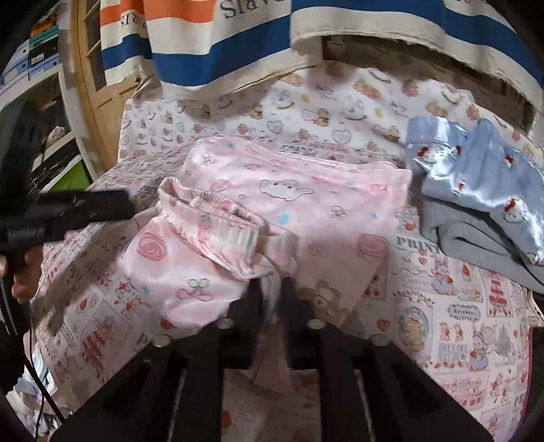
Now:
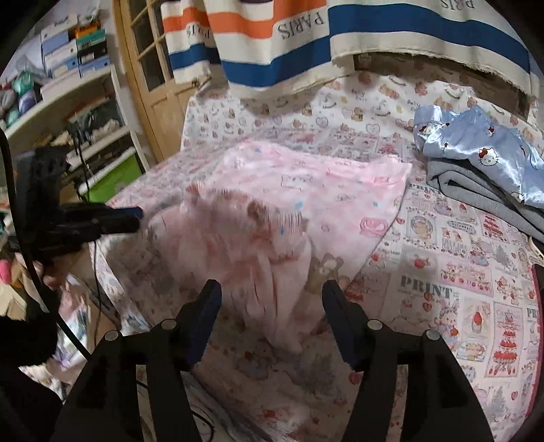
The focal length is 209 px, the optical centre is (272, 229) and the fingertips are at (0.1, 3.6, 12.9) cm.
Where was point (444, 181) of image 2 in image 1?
[449, 237]
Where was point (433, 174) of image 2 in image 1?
[432, 224]
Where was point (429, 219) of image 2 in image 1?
[424, 311]
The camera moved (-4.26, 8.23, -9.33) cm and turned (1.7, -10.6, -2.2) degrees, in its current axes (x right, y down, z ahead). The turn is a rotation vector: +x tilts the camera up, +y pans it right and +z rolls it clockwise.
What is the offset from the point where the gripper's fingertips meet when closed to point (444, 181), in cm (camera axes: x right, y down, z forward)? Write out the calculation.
In image 1: (449, 237)
Lens distortion: too large to triangulate
Estimated depth ≈ 20.5 cm
Right of the camera ≈ 23.2 cm
Down from the camera ≈ -6.5 cm
Offset = (right, down, depth) - fingertips = (23.2, -6.5, 20.5) - (0.1, 3.6, 12.9) = (23.1, -10.1, 7.6) cm
Is that point where the fingertips would close? no
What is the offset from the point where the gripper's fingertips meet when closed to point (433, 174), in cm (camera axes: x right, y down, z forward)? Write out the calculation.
In image 1: (432, 224)
Lens distortion: too large to triangulate
Estimated depth ≈ 22.0 cm
Right of the camera ≈ 22.4 cm
Down from the camera ≈ -7.6 cm
Offset = (right, down, depth) - fingertips = (22.4, -7.6, 22.0) - (0.1, 3.6, 12.9) = (22.3, -11.2, 9.1) cm
Is that point where the fingertips would close? no
